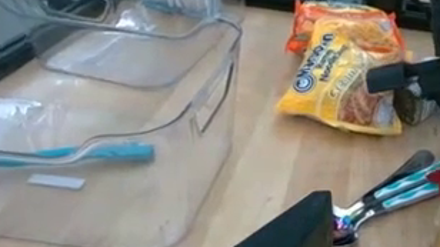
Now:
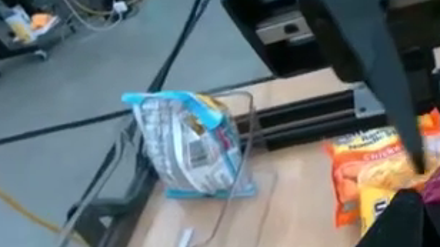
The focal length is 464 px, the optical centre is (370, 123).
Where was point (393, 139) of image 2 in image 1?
[354, 10]
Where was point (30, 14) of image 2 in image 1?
out of view
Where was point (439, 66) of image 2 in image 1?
[406, 1]
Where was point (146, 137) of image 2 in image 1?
out of view
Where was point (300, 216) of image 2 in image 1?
[254, 46]
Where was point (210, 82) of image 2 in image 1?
hidden
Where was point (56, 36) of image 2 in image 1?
out of view
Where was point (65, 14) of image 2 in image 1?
out of view
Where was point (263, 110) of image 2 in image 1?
out of view
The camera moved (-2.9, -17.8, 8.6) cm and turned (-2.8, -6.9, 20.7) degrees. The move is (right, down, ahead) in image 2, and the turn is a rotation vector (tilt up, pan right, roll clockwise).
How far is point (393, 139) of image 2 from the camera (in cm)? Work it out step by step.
Match in image 1: (354, 10)
Lens distortion: small
Without the rotation = (354, 10) rotated by (2.8, 6.9, -20.7) degrees = (365, -10)
Parallax in y = -10 - 139 = -149 px
Pixels from centre = -10 - 123 = -133 px
Depth = (focal length * move down - pixels from centre * move ahead) / parallax = (464 * (-17.8) - (-133) * 8.6) / (-149) = (-8259.2 - (-1143.8)) / (-149) = -7115.4 / (-149) = 47.8 cm
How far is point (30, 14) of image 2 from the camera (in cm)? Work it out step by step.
Match in image 1: out of view, so can't triangulate
Depth by eye ≈ 366.8 cm
